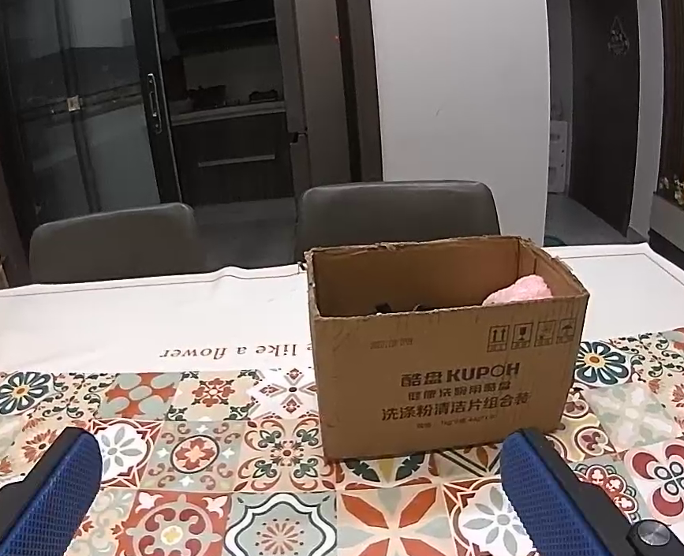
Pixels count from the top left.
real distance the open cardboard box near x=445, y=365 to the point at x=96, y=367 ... 46cm
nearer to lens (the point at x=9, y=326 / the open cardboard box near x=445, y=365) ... the open cardboard box near x=445, y=365
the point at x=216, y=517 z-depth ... 37cm
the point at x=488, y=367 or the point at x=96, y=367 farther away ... the point at x=96, y=367
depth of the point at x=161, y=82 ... 153cm
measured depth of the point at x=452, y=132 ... 153cm
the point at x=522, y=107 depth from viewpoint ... 148cm
